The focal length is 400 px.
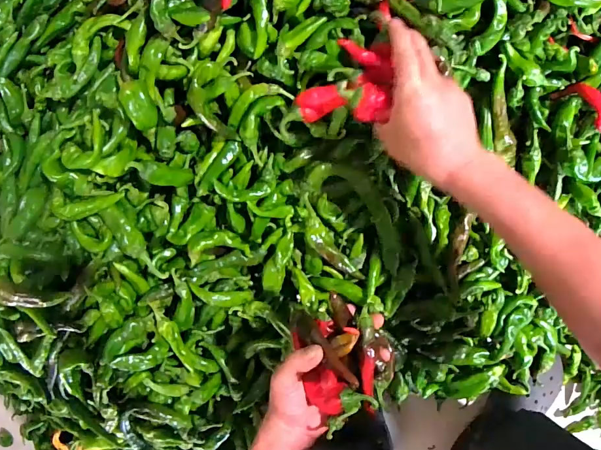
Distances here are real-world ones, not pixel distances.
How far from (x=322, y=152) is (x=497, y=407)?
1.496 ft

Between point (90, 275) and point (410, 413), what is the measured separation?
50.2cm

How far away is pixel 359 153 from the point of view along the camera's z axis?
0.461 metres

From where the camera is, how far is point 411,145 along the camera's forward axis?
1.085 ft

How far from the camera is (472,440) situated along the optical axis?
0.491 m

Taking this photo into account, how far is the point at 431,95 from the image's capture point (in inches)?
12.74

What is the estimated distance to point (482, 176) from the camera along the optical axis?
31.1 centimetres

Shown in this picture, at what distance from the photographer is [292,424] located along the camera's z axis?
0.381 meters

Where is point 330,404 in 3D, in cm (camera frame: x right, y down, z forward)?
(2.5, 17.4, 36.2)

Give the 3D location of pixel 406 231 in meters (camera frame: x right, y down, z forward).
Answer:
(0.127, 0.007, 0.470)

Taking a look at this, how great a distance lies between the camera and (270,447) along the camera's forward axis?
14.89 inches

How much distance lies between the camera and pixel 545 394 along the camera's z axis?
486 millimetres

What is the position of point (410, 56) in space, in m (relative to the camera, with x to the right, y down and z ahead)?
(0.091, -0.153, 0.326)

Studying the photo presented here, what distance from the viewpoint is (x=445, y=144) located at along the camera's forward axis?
0.320 metres
